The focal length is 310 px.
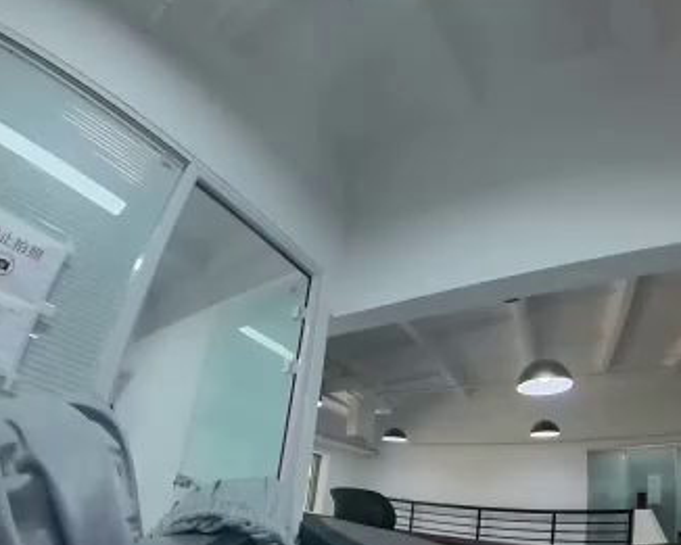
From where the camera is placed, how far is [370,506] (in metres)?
0.93

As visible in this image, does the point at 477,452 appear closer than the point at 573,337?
No

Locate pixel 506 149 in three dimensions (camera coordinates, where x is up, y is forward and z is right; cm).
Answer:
(79.9, 193.9, 102.8)

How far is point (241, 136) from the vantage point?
1720 millimetres

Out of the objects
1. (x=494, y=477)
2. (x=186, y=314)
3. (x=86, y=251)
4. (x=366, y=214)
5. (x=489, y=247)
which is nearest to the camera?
(x=86, y=251)

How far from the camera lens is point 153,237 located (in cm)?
111.0

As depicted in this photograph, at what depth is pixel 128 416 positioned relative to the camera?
870 millimetres

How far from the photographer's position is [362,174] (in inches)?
102.50

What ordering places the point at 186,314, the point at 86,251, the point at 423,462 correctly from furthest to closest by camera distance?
1. the point at 423,462
2. the point at 186,314
3. the point at 86,251

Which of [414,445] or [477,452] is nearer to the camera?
[477,452]

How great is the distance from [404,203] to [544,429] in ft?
15.36

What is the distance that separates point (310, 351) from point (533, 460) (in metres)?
6.02

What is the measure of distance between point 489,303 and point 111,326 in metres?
1.72

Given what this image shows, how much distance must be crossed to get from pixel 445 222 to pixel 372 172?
893 mm

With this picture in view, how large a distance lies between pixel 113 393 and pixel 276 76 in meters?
2.24

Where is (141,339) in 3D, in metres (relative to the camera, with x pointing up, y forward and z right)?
(-0.216, 1.007, -0.735)

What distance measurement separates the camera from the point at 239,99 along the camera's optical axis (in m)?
1.81

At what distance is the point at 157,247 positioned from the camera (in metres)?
1.10

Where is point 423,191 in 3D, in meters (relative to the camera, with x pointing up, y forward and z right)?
(0.546, 2.148, 0.543)

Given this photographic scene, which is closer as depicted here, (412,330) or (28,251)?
(28,251)

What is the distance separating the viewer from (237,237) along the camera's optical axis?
1573mm

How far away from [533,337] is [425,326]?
1814 millimetres

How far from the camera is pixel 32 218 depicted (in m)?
0.77
